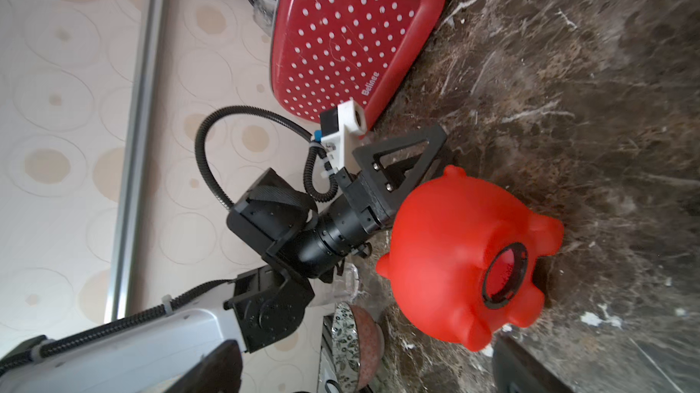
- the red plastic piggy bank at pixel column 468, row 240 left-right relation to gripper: Right
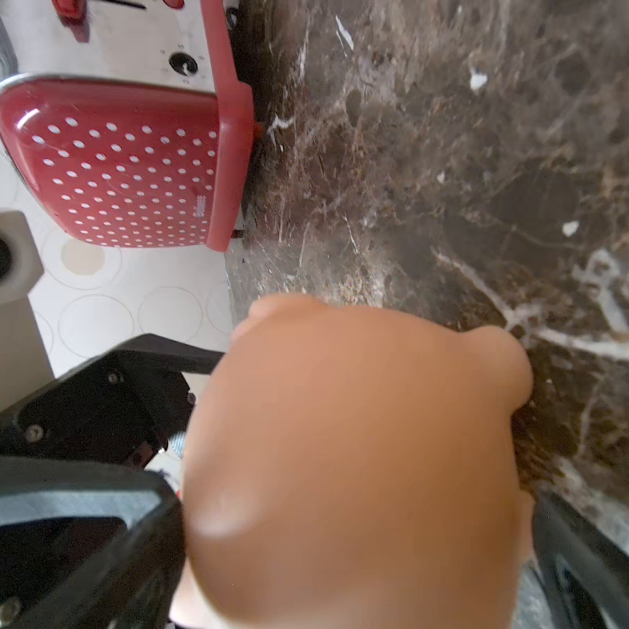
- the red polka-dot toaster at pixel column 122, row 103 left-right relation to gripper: Left
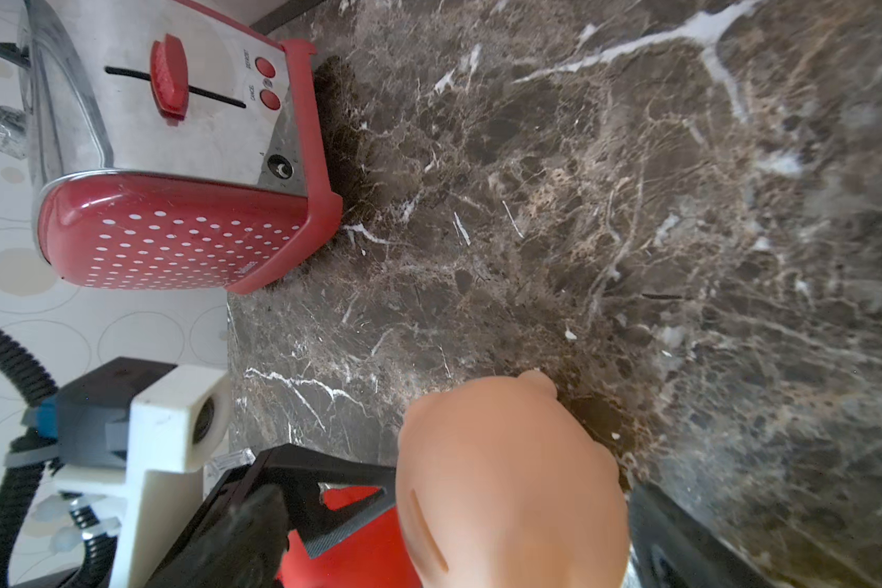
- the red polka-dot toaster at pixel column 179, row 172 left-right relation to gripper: Left
